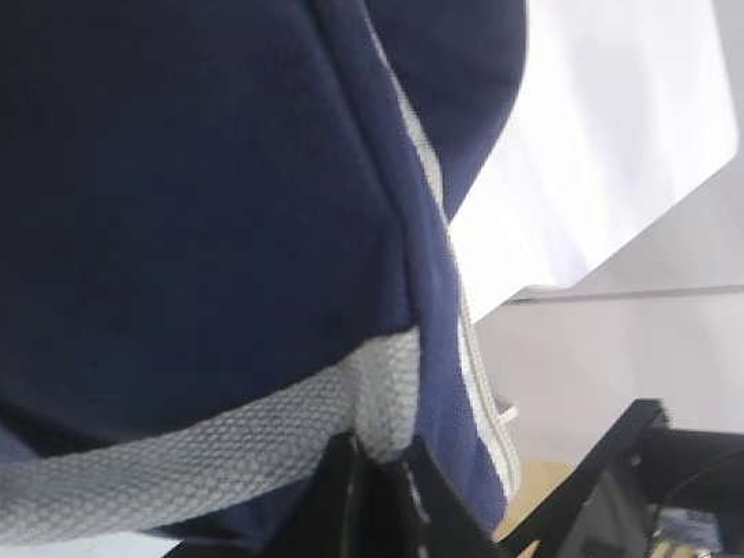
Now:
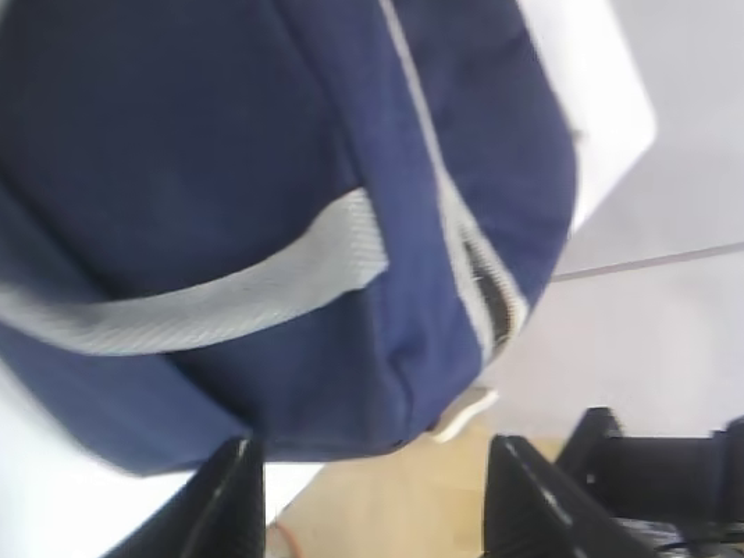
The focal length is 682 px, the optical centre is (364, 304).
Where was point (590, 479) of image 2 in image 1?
[635, 461]
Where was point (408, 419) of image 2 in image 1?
moved
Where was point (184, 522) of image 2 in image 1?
on the gripper
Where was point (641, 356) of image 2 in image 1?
[672, 389]
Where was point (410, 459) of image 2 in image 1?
hidden
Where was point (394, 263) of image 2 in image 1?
moved
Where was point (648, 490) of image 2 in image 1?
[691, 478]
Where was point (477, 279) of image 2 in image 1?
moved
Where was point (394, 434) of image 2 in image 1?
moved
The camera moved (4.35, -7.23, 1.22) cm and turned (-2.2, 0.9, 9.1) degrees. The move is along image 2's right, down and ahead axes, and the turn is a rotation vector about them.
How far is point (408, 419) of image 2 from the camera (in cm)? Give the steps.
Match in image 1: it moved, so can't triangulate
Estimated depth ≈ 19.1 cm
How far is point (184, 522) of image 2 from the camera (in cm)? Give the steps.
Match in image 1: it moves with the camera, so can't triangulate
Estimated depth ≈ 8.7 cm
